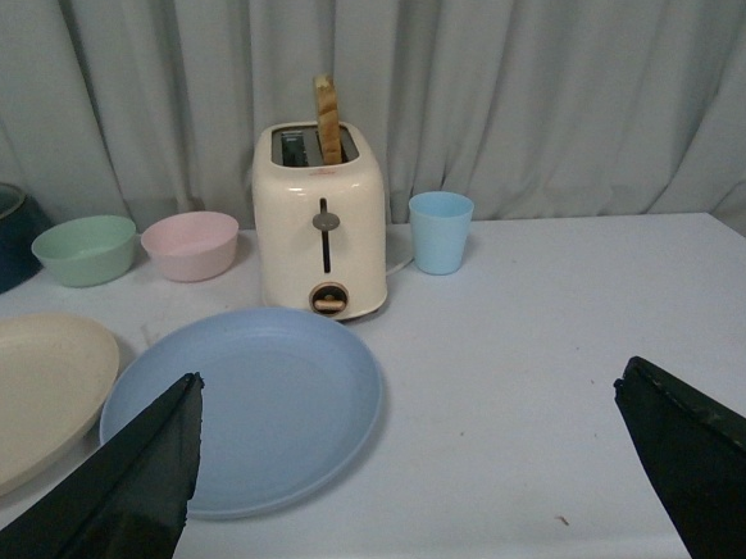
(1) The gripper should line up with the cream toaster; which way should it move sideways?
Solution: left
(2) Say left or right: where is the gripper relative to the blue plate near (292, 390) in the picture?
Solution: right
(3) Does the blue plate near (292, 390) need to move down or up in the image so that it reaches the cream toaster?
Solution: up
